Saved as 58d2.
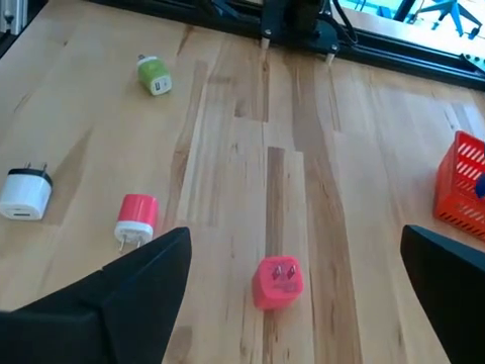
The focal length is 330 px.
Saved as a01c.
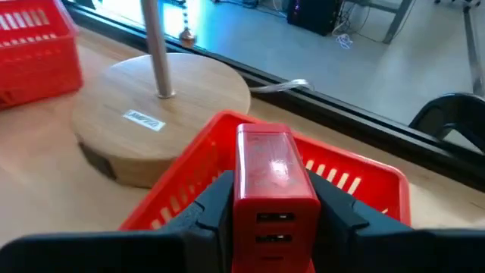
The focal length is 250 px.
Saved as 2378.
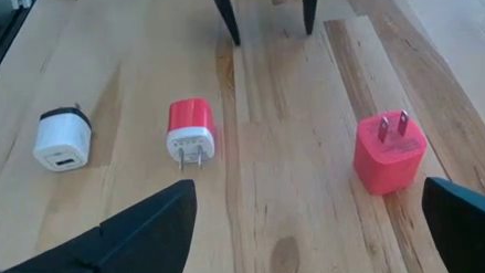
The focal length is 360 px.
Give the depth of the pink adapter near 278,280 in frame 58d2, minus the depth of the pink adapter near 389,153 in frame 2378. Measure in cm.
6.8cm
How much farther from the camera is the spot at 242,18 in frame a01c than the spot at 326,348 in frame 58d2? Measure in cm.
239.0cm
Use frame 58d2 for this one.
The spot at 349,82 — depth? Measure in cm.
49.8cm
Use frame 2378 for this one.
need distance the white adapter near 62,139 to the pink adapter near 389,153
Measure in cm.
21.2cm
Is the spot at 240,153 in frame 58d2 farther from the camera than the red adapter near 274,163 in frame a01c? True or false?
true
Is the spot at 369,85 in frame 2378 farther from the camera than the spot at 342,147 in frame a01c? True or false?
true
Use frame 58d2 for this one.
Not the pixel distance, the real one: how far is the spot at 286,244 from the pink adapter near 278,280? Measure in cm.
6.7cm
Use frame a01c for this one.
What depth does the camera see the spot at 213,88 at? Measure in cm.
21.0cm
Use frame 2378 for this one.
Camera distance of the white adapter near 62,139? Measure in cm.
25.6cm
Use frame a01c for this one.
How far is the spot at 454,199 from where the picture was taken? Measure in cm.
19.2cm
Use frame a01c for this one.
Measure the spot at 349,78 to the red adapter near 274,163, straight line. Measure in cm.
211.2cm
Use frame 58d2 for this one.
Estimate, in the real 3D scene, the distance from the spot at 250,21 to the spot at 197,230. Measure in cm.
35.9cm
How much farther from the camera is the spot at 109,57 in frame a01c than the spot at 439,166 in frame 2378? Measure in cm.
7.5cm
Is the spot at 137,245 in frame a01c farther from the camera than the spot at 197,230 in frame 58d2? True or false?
false
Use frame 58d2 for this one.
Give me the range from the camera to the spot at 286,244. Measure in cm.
32.3cm
